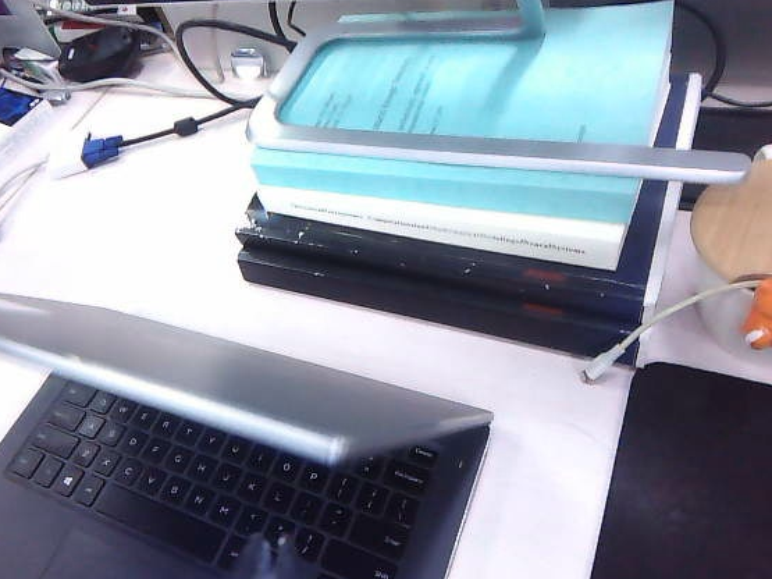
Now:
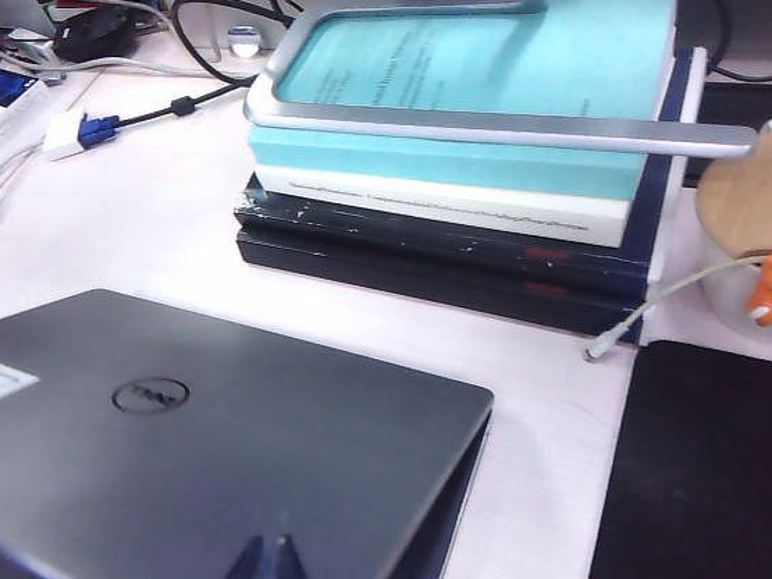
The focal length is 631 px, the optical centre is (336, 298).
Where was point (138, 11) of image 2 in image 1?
[143, 33]
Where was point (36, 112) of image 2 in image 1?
[41, 131]
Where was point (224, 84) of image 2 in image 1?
[227, 105]
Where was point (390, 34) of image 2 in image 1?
[390, 59]
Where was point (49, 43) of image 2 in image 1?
[54, 64]
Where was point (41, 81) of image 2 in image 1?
[45, 100]
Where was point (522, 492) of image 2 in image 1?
[520, 513]
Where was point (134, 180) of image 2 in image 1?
[137, 199]
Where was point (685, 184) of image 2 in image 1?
[680, 208]
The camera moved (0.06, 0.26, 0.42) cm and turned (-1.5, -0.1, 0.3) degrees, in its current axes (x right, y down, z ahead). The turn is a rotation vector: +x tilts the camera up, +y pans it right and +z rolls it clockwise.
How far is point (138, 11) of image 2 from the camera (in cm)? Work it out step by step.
Match in image 1: (143, 33)
Lens distortion: small
Corrected for the turn = (143, 33) rotated by (1.5, 0.1, -0.3) degrees = (141, 15)
Parallax in y = 15 - 11 = 4 px, too small to triangulate
Depth ≈ 74.9 cm
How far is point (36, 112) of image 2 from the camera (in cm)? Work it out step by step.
Match in image 1: (41, 131)
Lens distortion: small
Corrected for the turn = (41, 131) rotated by (1.5, 0.1, -0.3) degrees = (39, 115)
Parallax in x = 39 - 36 = 3 px, too small to triangulate
Depth ≈ 72.3 cm
